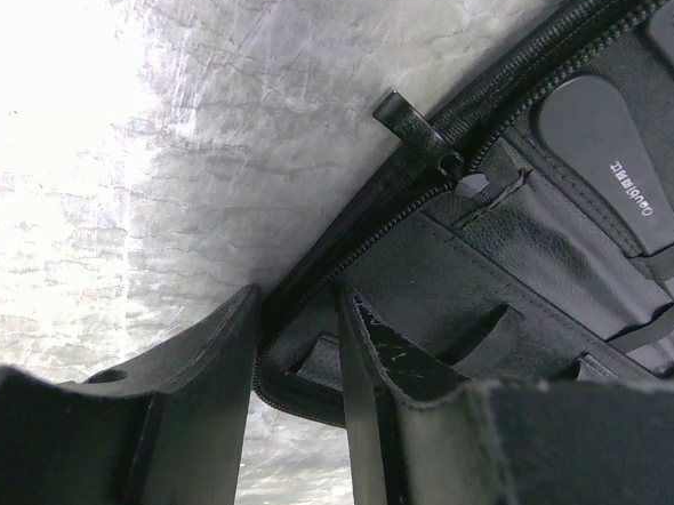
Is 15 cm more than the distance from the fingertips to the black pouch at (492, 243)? yes
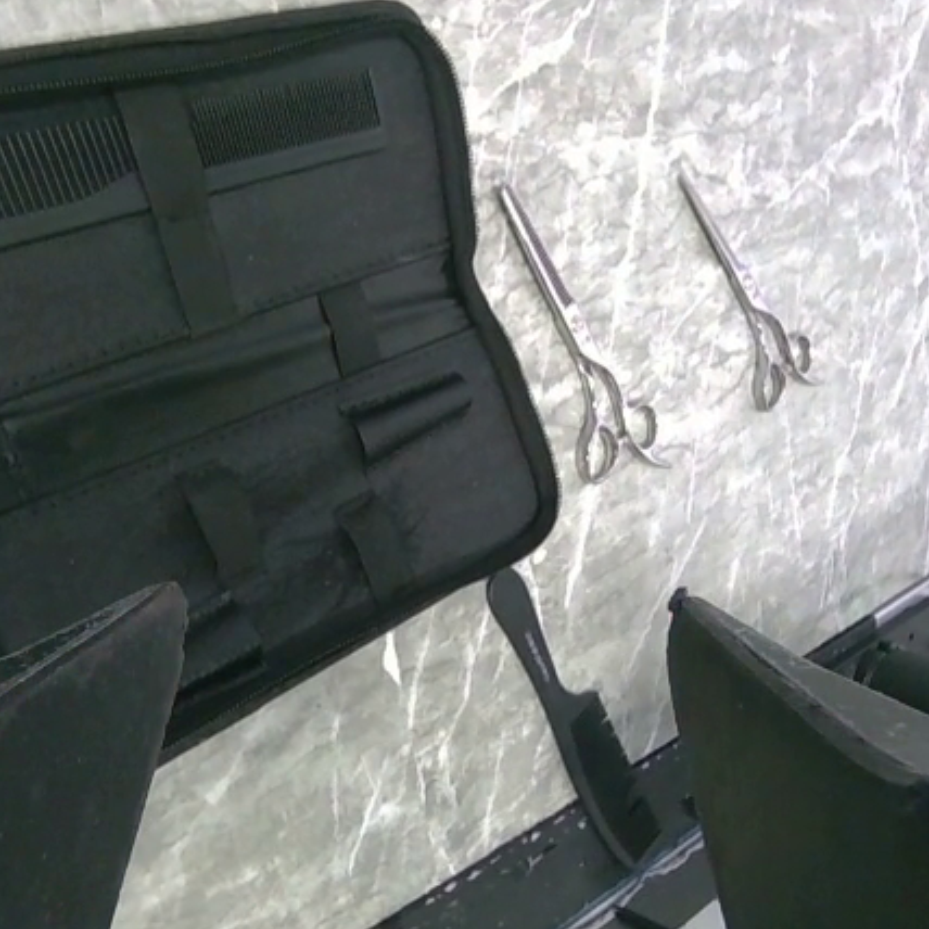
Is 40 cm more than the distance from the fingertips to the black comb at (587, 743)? yes
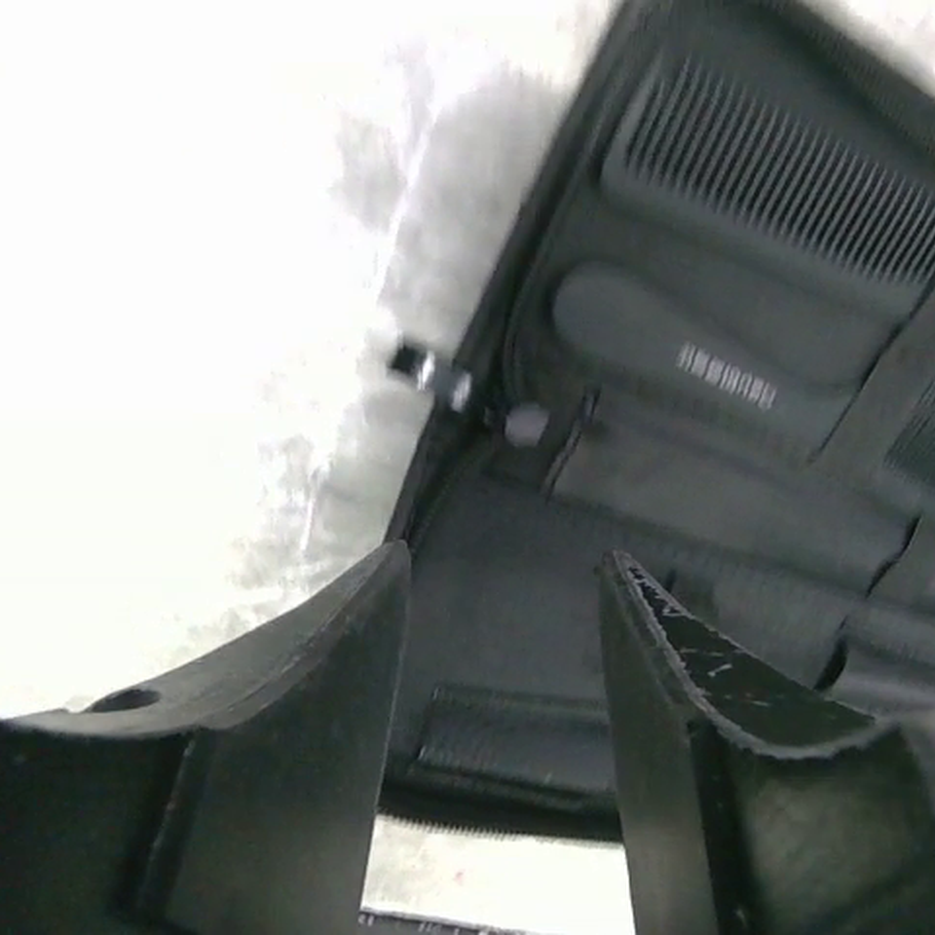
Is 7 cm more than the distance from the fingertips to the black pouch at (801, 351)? no
